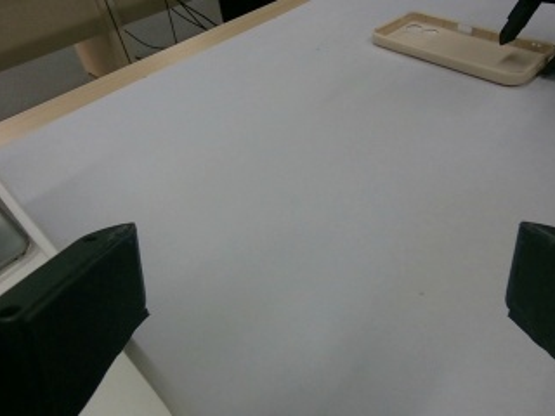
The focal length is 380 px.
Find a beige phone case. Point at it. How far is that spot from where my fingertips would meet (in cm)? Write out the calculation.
Where the fingertips would meet: pixel (326, 233), depth ≈ 11.4 cm
Beige phone case: pixel (455, 45), depth ≈ 39.5 cm
Ahead = object depth − fingertip depth = 39.5 − 11.4 = 28.1 cm
Right of the fingertips ≈ 16.0 cm
Down from the fingertips ≈ -17.9 cm
Distance = √(ahead² + right² + down²) = √(28.1² + 16.0² + (-17.9)²) = 37.0 cm
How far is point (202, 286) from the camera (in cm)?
21.2
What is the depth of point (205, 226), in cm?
24.5
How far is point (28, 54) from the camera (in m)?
1.387
